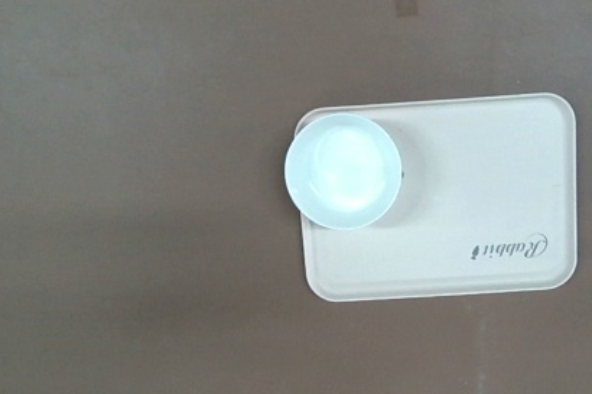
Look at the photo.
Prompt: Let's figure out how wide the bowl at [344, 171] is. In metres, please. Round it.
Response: 0.12

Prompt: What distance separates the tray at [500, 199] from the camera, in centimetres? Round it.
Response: 63

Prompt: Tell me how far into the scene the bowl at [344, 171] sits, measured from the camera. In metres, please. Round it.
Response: 0.61

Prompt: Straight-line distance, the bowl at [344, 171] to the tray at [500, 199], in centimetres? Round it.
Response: 18

